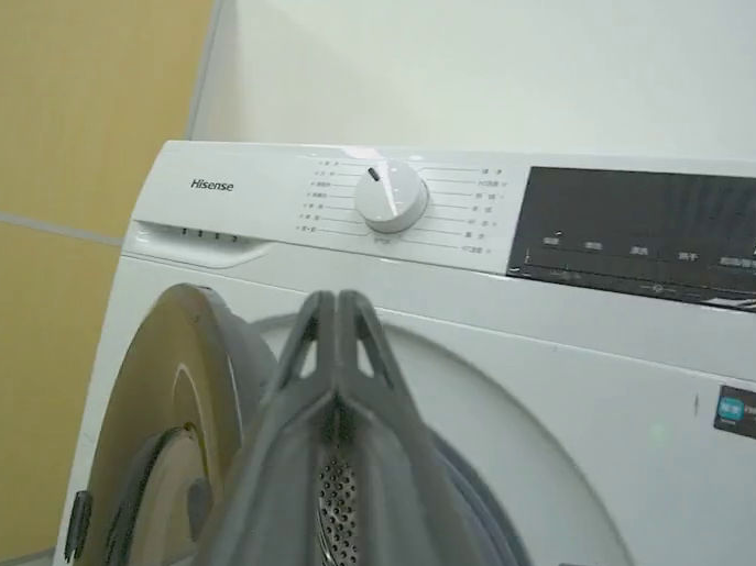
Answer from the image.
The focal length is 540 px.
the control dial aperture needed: 62 mm
